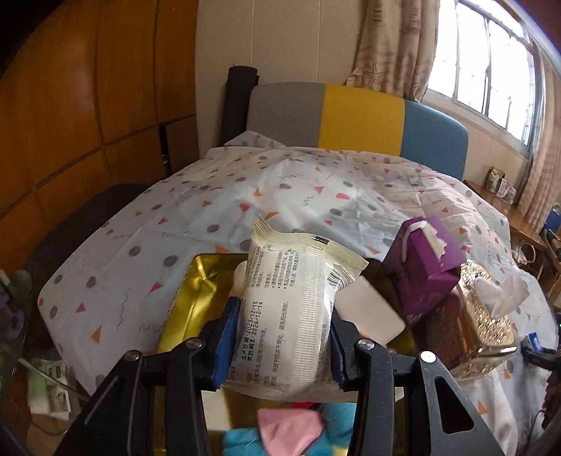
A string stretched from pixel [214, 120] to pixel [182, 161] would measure 36.0 centimetres.
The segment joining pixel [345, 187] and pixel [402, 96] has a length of 77.7 centimetres.
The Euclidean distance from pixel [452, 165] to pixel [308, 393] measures 113.1 centimetres.
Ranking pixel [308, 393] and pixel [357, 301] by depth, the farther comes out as pixel [357, 301].
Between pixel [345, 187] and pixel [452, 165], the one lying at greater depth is pixel [452, 165].
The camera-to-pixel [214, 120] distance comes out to 124.0 centimetres.
